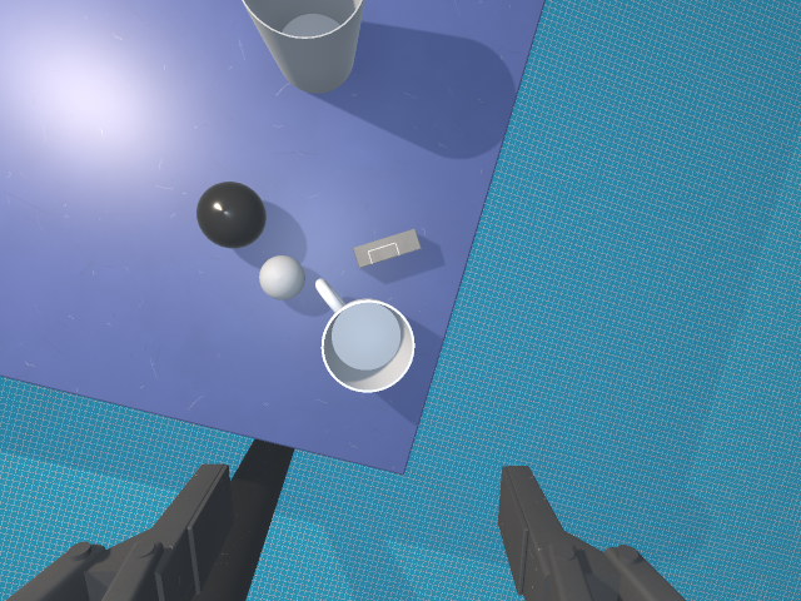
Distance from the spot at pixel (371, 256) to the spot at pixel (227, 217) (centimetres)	12.4 centimetres
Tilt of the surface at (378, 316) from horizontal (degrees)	0°
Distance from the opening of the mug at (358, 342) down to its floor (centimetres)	6.1 centimetres
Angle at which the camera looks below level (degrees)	83°
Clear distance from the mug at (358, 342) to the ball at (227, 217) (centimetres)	6.3 centimetres
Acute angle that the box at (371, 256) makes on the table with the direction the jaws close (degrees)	18°
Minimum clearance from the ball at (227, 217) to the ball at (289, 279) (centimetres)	1.9 centimetres
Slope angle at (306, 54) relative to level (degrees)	86°
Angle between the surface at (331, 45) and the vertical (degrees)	4°
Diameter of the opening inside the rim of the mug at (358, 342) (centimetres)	7.3 centimetres
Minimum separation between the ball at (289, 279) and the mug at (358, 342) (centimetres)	1.3 centimetres
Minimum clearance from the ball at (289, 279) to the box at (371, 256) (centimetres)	4.8 centimetres
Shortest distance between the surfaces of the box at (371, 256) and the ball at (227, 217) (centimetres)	7.8 centimetres
